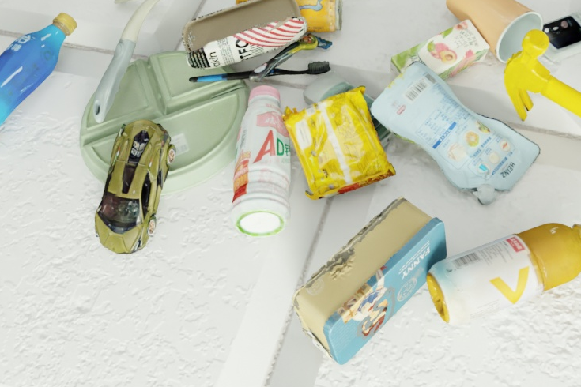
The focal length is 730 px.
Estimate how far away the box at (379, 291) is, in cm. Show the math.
Opposite edges: (438, 217), (314, 342)
Actual span across the line of sight ≈ 18.2 cm
Apparent span = √((438 − 314)² + (342 − 217)²) = 176 px
Distance from the camera = focal length × actual span / apparent span = 730 × 18.2 / 176 = 75.5 cm
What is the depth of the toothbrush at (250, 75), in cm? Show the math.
Opposite edges: (191, 77), (331, 67)
Actual span across the line of sight ≈ 18.5 cm
Apparent span = √((331 − 191)² + (77 − 67)²) = 140 px
Distance from the camera = focal length × actual span / apparent span = 730 × 18.5 / 140 = 96.5 cm
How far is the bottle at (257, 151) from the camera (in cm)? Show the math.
Opposite edges: (266, 85), (260, 236)
Actual span across the line of sight ≈ 18.2 cm
Apparent span = √((266 − 260)² + (236 − 85)²) = 151 px
Distance from the camera = focal length × actual span / apparent span = 730 × 18.2 / 151 = 88.0 cm
